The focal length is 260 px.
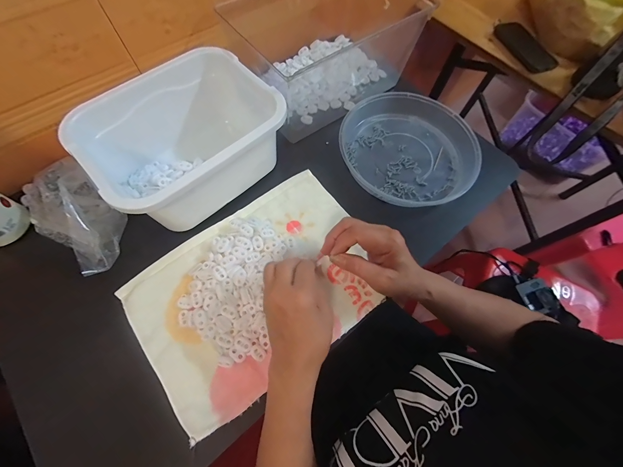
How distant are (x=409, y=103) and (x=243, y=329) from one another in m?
0.492

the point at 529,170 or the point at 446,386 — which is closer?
the point at 446,386

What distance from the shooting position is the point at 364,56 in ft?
1.875

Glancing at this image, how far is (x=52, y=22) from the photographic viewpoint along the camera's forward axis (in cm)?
32.5

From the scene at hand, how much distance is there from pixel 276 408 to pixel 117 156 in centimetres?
41.2

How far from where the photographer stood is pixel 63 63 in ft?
1.176

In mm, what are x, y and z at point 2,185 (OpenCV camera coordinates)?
(-551, -87, 473)

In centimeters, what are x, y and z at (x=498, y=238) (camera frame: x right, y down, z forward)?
(94.7, 2.7, 133.8)

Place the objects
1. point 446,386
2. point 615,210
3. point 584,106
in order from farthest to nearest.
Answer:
point 615,210 → point 584,106 → point 446,386

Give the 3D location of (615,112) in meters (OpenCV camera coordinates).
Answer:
(0.632, -0.252, 0.551)

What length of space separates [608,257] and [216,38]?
129.6 centimetres

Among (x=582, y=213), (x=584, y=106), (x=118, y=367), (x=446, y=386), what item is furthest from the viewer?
(x=582, y=213)

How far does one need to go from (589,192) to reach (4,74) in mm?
2016

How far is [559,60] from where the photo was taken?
2.093 feet

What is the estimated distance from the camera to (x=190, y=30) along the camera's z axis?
1.408 ft

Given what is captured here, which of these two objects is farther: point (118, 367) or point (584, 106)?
point (584, 106)

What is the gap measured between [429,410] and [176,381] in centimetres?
29.0

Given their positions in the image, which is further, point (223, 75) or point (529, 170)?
point (529, 170)

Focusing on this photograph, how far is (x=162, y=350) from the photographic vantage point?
338 mm

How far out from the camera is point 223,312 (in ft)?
1.119

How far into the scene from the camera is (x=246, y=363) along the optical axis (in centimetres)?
33.4

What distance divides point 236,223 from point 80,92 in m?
0.304

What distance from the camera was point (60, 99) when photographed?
388mm
